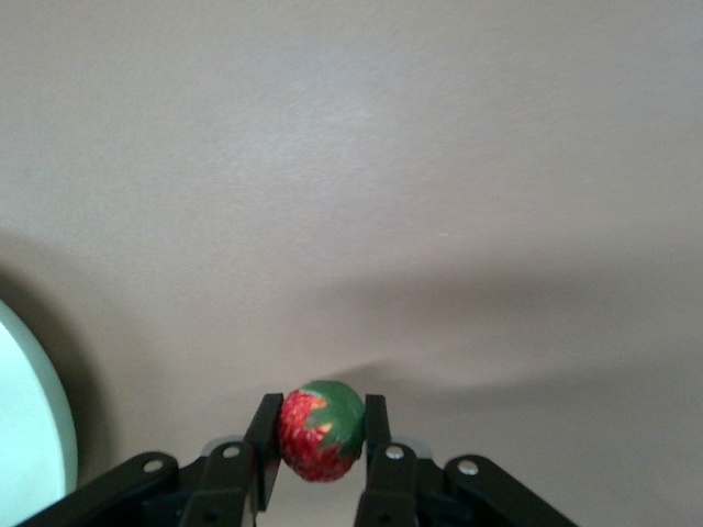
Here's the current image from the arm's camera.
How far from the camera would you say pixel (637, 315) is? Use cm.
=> 17.1 centimeters
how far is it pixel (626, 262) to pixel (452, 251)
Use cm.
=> 6.9 centimeters
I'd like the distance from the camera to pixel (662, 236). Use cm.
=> 16.7 centimeters
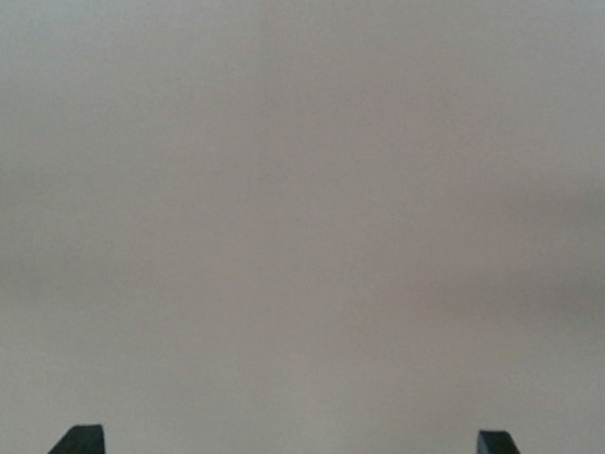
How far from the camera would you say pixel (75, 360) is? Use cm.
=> 66.4 centimeters
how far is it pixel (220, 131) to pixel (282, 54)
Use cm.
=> 8.9 centimeters
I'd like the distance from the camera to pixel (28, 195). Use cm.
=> 61.3 centimeters
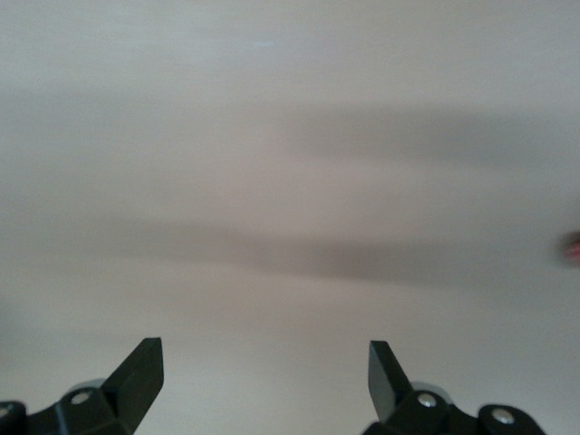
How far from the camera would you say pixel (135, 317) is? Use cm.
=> 31.6 centimeters
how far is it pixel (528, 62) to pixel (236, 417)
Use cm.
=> 38.4 centimeters
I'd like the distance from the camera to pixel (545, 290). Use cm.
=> 26.9 centimeters
